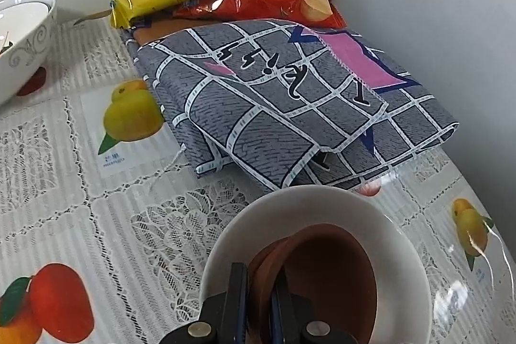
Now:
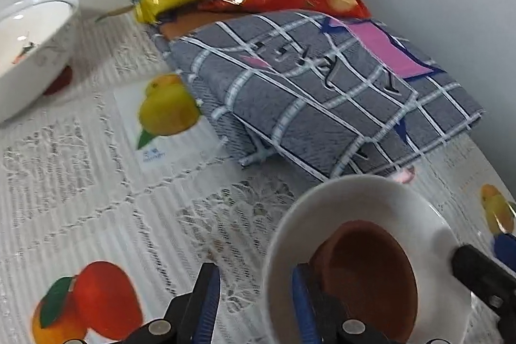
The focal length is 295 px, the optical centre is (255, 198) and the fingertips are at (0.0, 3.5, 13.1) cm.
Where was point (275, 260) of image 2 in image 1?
[218, 270]
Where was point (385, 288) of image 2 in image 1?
[342, 296]
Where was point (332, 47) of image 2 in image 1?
[302, 57]
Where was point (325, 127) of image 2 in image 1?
[279, 136]
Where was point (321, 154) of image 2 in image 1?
[273, 163]
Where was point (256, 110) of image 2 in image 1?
[211, 118]
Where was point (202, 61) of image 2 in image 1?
[164, 67]
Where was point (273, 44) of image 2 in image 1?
[240, 52]
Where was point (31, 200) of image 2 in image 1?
out of view
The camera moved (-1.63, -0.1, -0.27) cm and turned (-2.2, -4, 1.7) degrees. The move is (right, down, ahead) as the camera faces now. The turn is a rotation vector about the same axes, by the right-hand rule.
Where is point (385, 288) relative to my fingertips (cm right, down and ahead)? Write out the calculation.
In image 1: (342, 296)
Lens distortion: too large to triangulate
Depth by eye ≈ 13.4 cm
Right of the camera ≈ 6.6 cm
Down from the camera ≈ 4.6 cm
From the fingertips = (right, down, depth) − fingertips = (6.6, 4.6, 13.4) − (0.0, 3.5, 13.1) = (6.6, 1.1, 0.3) cm
Would the fingertips close on that exact spot? no
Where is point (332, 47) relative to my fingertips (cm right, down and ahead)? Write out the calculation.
In image 1: (302, 57)
Lens distortion: too large to triangulate
Depth by eye ≈ 24.3 cm
Right of the camera ≈ 7.2 cm
Down from the camera ≈ -14.1 cm
From the fingertips = (right, down, depth) − fingertips = (7.2, -14.1, 24.3) − (0.0, 3.5, 13.1) = (7.2, -17.6, 11.2) cm
Would the fingertips close on that exact spot? no
